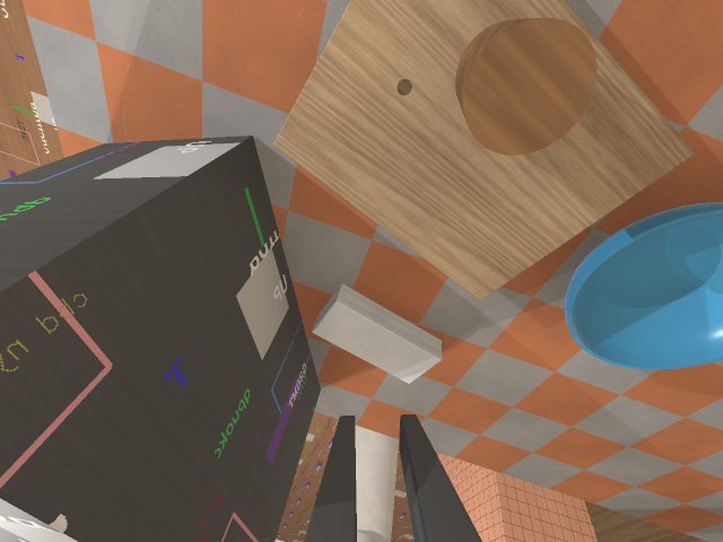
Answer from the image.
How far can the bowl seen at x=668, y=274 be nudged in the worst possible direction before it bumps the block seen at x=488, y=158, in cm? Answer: About 1.3 cm
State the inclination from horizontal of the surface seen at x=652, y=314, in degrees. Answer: About 33°
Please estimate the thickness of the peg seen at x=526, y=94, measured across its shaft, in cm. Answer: About 2.9 cm
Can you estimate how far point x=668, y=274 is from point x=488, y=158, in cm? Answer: About 11.7 cm
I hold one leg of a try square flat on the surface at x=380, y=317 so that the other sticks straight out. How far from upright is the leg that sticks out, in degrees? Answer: About 89°
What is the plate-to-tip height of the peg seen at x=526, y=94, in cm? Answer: About 3.6 cm
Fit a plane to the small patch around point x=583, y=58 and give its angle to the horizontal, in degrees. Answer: About 0°
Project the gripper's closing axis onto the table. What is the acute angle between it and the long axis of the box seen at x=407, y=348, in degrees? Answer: About 30°
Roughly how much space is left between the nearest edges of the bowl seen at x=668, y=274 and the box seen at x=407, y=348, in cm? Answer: About 7.1 cm
